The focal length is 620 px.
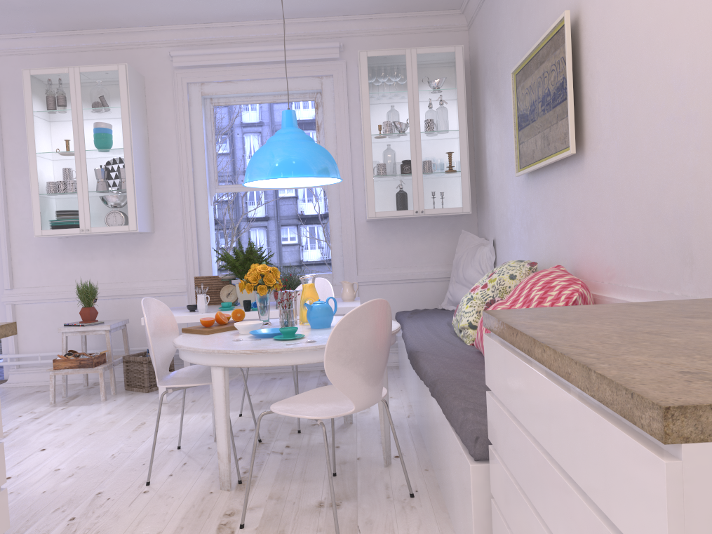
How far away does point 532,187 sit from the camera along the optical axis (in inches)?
142

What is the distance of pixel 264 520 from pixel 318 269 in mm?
6292

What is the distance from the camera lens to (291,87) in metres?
5.27

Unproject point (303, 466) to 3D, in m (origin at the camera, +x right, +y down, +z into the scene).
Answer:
(-0.25, 0.95, 2.98)

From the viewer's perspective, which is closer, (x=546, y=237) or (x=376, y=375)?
(x=376, y=375)

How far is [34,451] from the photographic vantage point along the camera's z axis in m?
3.44

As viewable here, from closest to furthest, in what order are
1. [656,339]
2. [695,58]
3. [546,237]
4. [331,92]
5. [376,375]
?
[656,339], [695,58], [376,375], [546,237], [331,92]

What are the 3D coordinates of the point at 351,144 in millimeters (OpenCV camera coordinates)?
(-41, -1030, 5248)

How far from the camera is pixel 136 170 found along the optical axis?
16.1ft

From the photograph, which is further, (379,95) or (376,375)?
(379,95)

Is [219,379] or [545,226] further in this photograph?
[545,226]

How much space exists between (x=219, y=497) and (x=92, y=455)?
105 cm

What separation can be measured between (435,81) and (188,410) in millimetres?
3043

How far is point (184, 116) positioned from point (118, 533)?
12.2 feet

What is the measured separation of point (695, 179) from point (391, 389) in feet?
9.50

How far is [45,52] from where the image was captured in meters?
5.21

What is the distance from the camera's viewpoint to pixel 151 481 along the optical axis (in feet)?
9.48

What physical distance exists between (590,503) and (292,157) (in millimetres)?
2564

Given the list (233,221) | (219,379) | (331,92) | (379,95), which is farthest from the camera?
(233,221)

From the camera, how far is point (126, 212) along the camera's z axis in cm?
487

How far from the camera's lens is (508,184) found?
4153 mm

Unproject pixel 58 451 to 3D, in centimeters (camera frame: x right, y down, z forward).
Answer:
(-163, 101, 342)

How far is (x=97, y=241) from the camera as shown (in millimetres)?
5279
